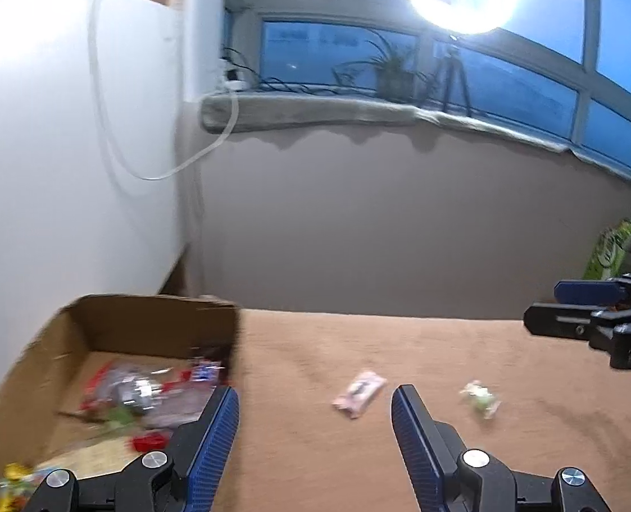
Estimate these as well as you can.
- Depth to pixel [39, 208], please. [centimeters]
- 25.8 centimeters
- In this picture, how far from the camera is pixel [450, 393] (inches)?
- 10.4 inches
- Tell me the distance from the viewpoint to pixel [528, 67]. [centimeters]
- 120.3 centimeters
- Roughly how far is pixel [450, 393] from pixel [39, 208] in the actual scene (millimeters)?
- 424 millimeters
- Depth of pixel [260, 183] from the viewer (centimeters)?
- 70.5 centimeters
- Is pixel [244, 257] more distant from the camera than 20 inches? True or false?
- true
